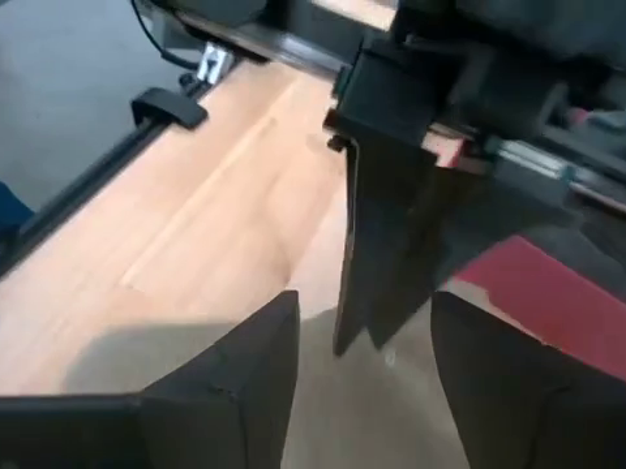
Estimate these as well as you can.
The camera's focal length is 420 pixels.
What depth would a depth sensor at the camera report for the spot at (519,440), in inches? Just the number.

2.6

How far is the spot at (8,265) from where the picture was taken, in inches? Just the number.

10.2

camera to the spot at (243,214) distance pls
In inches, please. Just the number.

12.3

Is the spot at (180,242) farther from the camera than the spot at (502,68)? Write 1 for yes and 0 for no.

1

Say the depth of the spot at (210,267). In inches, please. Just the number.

11.1

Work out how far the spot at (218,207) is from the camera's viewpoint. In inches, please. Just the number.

12.3

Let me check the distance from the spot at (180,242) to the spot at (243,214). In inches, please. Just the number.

1.9

